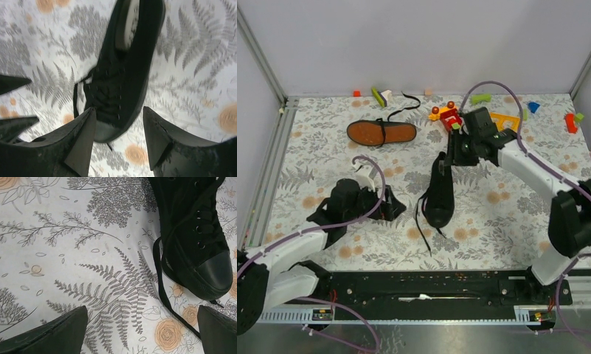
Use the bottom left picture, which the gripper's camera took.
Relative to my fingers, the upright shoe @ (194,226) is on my right.
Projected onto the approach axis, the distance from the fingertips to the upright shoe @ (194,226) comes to 11.0 centimeters.
